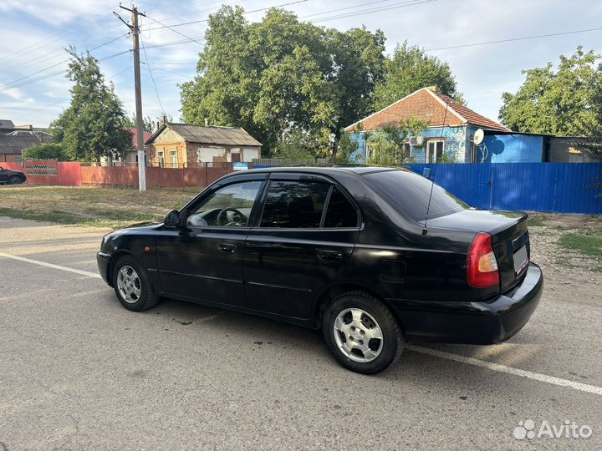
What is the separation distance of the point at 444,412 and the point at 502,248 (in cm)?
123

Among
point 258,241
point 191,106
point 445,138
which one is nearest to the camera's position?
point 258,241

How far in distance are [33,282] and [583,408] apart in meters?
6.54

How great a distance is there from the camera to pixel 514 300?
3.08 m

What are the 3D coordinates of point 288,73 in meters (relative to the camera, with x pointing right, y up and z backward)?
(-1.04, 12.97, -36.69)

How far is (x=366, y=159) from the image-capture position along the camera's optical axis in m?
20.0

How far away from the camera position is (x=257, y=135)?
4634 centimetres

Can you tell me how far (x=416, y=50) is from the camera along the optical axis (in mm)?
49781

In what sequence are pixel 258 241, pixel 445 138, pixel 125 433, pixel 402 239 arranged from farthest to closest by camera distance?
pixel 445 138 > pixel 258 241 > pixel 402 239 > pixel 125 433

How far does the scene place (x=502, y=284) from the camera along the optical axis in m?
3.09

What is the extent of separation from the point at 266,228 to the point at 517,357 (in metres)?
2.41

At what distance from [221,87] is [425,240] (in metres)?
40.3

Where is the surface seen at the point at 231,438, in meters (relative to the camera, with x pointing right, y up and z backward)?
(-0.42, -1.28, -2.57)

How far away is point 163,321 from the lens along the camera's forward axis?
14.9 feet

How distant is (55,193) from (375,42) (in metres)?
34.6

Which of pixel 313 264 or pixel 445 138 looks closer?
pixel 313 264

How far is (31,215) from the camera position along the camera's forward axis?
48.8 feet

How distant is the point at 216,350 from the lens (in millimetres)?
3826

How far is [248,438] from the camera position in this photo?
257 centimetres

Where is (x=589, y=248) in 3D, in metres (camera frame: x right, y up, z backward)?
(5.48, -0.44, -8.14)

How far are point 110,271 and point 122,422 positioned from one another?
2673 millimetres

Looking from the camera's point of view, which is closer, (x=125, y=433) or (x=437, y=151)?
(x=125, y=433)

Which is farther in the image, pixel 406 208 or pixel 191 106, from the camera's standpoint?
pixel 191 106
